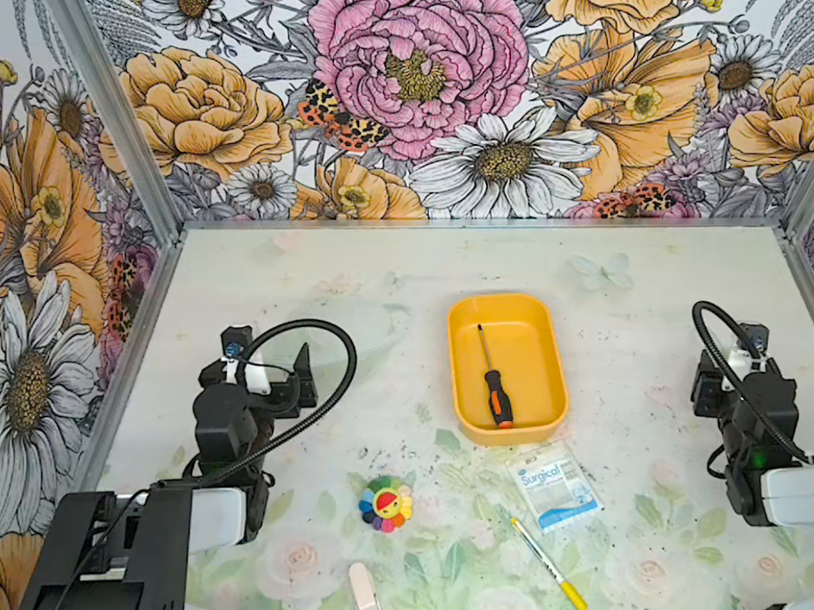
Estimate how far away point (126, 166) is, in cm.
111.9
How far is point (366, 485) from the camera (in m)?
0.90
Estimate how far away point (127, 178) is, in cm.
113.2
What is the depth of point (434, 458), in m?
0.94
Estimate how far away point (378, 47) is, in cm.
100.7
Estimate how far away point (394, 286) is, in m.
1.15
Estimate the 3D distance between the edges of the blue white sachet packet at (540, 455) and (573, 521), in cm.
9.8
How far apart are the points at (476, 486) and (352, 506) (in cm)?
17.3
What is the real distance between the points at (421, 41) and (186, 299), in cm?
58.2
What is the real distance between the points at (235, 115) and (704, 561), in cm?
97.8
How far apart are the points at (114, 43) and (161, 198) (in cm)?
29.0
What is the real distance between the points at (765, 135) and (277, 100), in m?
0.83
